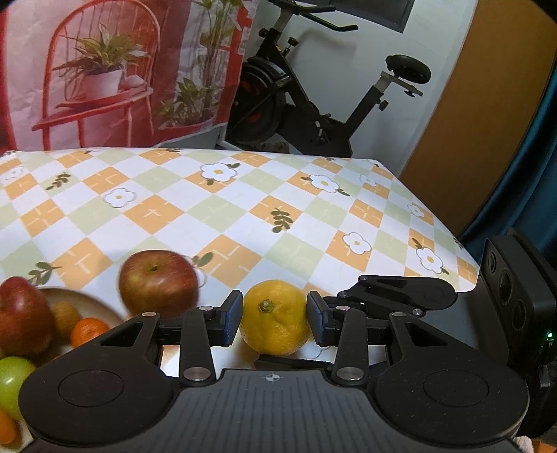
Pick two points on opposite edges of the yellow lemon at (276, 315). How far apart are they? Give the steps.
Actual span ≈ 4.9 cm
Endpoints: (271, 354), (281, 280)
Span in pixels = sqrt((281 - 271)^2 + (354 - 280)^2) = 75 px
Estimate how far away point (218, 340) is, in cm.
10.1
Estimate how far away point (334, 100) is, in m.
1.269
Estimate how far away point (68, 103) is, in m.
0.496
